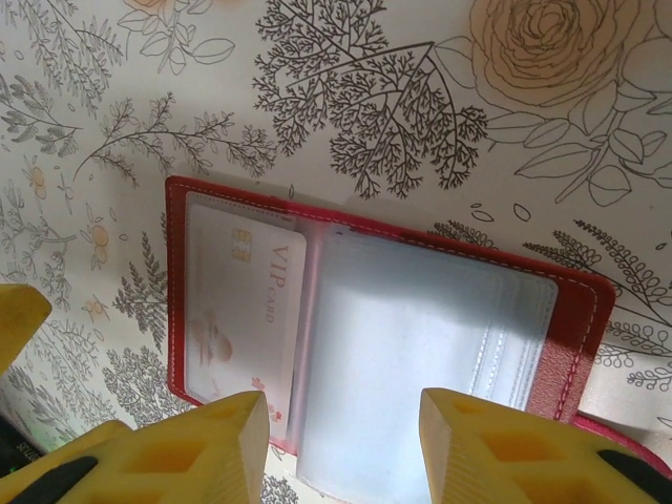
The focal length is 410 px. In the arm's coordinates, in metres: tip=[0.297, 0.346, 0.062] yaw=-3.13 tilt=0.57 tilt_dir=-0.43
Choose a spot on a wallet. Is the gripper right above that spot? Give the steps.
Wallet: at (334, 312)
Where the gripper would land: (407, 342)
Offset right in the picture ≈ -0.025 m
Offset up in the picture ≈ 0.006 m
Picture right, in the arm's axes = (cos(yaw), sin(yaw)) = (cos(-3.13), sin(-3.13)) = (-1.000, -0.012)
Picture up, in the arm's axes = (-sin(yaw), cos(yaw)) = (0.012, -1.000)
Move = offset right × picture right + offset up × picture up = -0.025 × (-1.000, -0.012) + 0.006 × (0.012, -1.000) = (0.025, -0.006) m
Target = tip + move = (0.297, 0.346) + (0.025, -0.006) = (0.322, 0.340) m
Distance to move = √(0.025² + (-0.006)²) = 0.026 m
Lined up (within 0.02 m)? 0.026 ≥ 0.02, so no
